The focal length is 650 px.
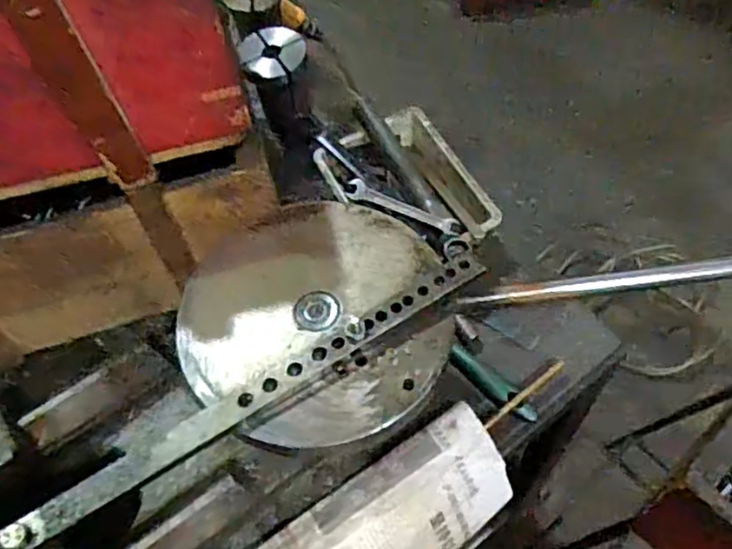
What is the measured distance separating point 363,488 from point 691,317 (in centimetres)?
110.9

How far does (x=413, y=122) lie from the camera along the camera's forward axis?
0.696 meters

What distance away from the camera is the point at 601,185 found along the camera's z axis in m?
1.605

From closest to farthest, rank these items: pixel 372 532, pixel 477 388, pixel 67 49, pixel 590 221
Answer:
pixel 67 49 < pixel 372 532 < pixel 477 388 < pixel 590 221

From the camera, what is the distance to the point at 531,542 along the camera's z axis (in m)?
1.121

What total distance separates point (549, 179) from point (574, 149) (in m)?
0.095

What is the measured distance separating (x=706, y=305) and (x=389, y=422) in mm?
1194

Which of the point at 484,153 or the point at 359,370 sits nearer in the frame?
the point at 359,370

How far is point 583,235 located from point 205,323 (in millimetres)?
1364

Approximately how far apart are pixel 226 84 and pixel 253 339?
0.568 feet

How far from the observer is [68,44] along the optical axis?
0.391m

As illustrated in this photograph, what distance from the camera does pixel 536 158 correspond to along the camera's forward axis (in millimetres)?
1644

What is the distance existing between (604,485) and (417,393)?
0.845 m

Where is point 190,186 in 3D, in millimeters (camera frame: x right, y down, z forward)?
(-133, -67, 509)

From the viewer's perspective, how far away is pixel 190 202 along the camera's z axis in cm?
51.9

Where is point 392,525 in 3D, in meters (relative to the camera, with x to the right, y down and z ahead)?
(0.021, 0.191, 0.497)

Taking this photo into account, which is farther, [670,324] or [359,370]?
[670,324]

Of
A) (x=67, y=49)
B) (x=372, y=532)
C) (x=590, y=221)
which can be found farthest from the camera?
(x=590, y=221)

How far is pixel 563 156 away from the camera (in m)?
1.622

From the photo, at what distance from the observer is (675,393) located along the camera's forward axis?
131.4 centimetres

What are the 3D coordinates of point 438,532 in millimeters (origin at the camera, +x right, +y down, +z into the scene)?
(57, 203, 512)

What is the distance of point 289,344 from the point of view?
0.448 m
